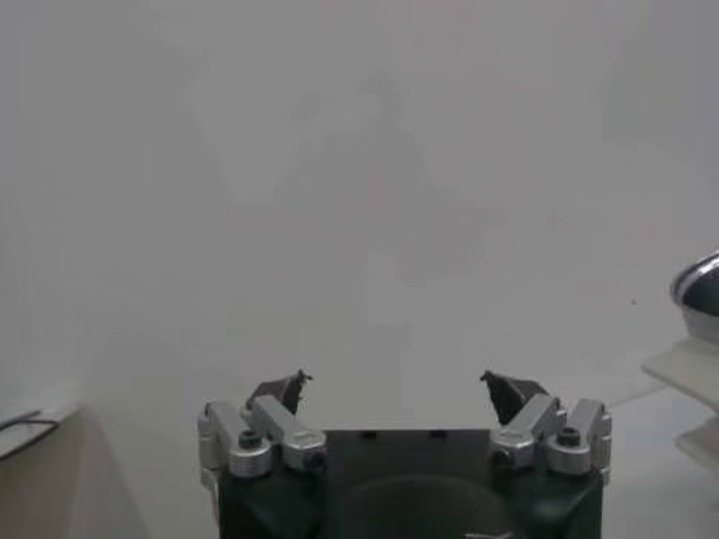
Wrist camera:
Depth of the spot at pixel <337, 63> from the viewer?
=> ~59 cm
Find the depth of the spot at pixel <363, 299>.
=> ~63 cm
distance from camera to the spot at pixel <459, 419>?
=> ~66 cm
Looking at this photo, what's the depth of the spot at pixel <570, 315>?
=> ~64 cm
